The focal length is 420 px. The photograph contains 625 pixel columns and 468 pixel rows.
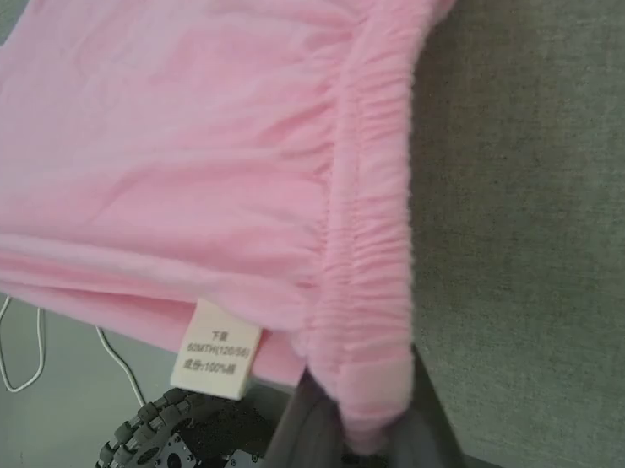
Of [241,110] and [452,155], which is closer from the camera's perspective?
[452,155]

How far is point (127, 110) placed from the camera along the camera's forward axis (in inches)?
7.48

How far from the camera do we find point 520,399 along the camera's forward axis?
0.418ft

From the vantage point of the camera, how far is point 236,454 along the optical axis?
47.6 cm

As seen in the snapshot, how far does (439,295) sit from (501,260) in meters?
0.025

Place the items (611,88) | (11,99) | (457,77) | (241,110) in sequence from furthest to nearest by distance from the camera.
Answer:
1. (11,99)
2. (241,110)
3. (457,77)
4. (611,88)

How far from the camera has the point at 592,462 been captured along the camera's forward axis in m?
0.116

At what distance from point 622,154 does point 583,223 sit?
0.070 ft

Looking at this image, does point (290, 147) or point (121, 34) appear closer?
point (290, 147)

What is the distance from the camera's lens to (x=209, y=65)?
0.168 meters

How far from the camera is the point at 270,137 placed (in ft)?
0.481

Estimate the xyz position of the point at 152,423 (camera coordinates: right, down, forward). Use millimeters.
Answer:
(-184, 220, 493)

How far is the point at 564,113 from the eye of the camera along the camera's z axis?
0.378 ft

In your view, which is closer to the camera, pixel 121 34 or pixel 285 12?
pixel 285 12

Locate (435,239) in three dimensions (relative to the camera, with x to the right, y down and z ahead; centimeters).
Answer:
(4.2, 0.2, 14.0)

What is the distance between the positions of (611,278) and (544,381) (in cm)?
3.9

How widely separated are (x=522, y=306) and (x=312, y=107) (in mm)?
93

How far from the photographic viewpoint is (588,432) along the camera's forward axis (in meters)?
0.116

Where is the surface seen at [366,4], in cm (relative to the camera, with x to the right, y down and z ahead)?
(1.7, -7.3, 13.4)

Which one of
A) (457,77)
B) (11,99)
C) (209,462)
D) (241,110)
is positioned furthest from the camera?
(209,462)

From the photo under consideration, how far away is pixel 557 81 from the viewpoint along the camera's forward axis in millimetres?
116

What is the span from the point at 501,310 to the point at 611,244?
0.038m

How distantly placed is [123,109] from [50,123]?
5.0cm
